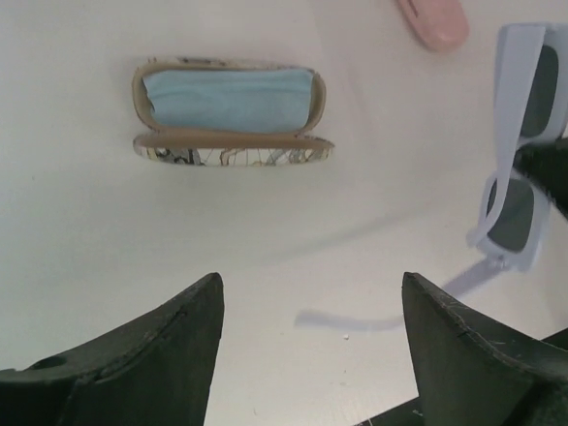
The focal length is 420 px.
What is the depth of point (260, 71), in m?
0.34
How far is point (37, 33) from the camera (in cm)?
34.1
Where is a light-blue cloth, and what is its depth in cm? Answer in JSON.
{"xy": [225, 101], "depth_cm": 35.0}
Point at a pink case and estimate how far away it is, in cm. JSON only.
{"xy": [442, 23], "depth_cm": 44.2}
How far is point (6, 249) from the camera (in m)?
0.30
